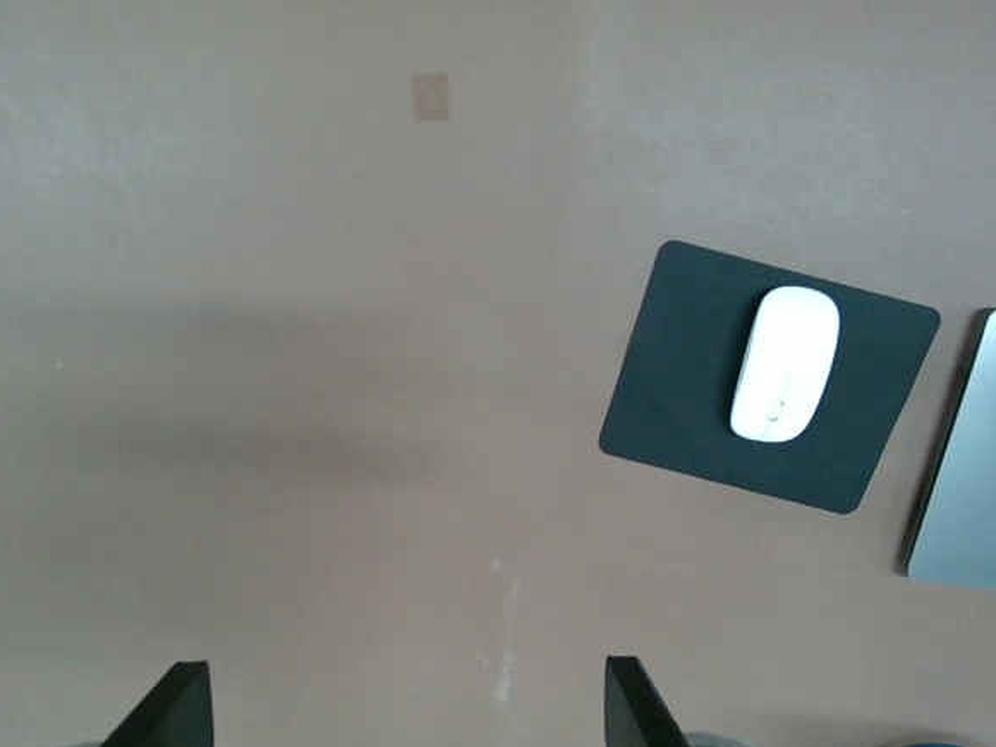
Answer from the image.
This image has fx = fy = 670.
[request] I'm curious how wide the mouse at x=797, y=321 is. I need it in cm. Tell me briefly.
[reply] Edge to edge, the mouse at x=797, y=321 spans 6.0 centimetres.
[request] Could you estimate how far the mouse at x=797, y=321 is from the camera (cm)? Tell me briefly.
[reply] The depth of the mouse at x=797, y=321 is 45.1 centimetres.
[request] What's the physical length of the mouse at x=797, y=321 (cm)? Tell me briefly.
[reply] Tip to tip, the mouse at x=797, y=321 measures about 11.1 centimetres.
